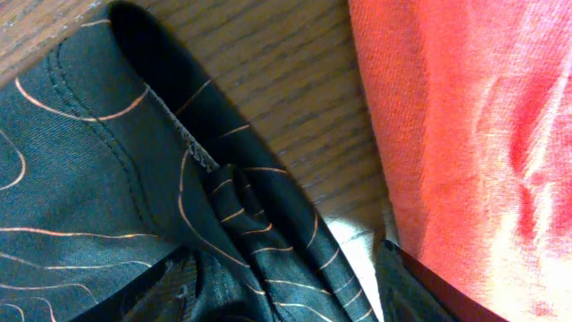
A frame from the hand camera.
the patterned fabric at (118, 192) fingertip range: 55 millimeters.
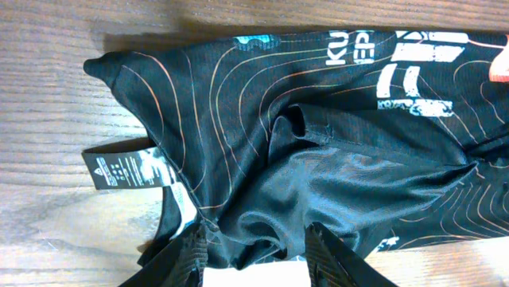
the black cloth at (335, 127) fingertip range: 83 millimeters.
